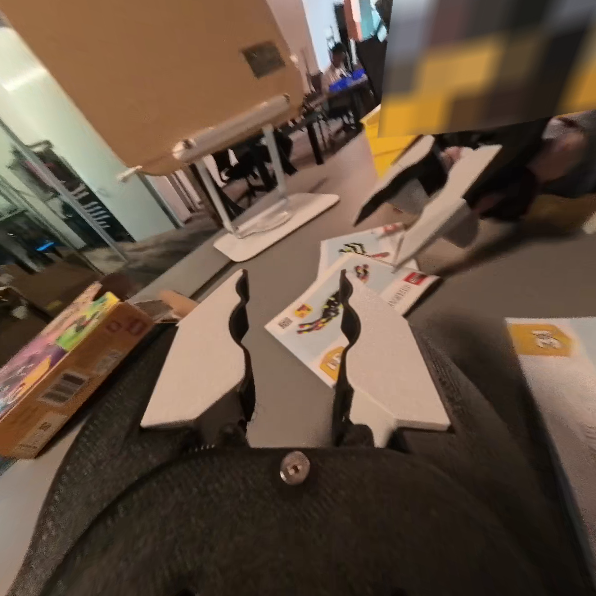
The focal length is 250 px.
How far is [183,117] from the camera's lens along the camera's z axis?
13.25 inches

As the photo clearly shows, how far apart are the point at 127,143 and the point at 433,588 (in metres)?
0.420

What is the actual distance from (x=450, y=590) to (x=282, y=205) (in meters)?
0.548

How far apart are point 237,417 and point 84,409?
290 mm

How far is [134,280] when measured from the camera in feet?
9.281

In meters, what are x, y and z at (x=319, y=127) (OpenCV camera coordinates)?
(0.354, -2.797, 4.100)

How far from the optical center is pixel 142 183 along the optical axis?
3.575 m

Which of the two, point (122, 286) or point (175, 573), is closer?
point (175, 573)

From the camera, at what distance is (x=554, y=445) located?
4.62 inches

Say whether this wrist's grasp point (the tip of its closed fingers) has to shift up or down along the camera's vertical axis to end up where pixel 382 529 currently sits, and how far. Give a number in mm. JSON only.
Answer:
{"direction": "down", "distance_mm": 54}

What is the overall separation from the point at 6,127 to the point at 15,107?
1.118 metres

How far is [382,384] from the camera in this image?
2.83 inches

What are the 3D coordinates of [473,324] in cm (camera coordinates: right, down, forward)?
(12.6, 1.9, 17.9)

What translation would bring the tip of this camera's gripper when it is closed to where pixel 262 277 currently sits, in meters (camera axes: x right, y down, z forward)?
(-0.048, -0.012, 0.185)

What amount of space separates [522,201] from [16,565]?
45.2 cm

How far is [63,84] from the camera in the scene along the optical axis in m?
0.273

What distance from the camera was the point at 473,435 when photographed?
0.060m

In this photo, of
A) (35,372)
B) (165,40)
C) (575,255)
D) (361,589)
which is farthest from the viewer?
(165,40)

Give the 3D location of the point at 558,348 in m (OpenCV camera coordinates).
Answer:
(0.154, 0.030, 0.148)

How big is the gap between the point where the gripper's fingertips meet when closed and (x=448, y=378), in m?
0.098

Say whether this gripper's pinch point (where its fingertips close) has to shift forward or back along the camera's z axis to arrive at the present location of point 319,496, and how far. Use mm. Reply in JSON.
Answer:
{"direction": "back", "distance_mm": 106}

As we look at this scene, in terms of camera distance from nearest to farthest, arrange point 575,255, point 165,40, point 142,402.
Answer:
point 142,402
point 575,255
point 165,40

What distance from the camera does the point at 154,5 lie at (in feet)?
1.035

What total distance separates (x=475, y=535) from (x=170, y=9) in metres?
0.540

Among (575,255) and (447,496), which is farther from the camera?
(575,255)

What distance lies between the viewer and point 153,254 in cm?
334.8

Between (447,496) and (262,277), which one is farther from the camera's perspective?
(262,277)
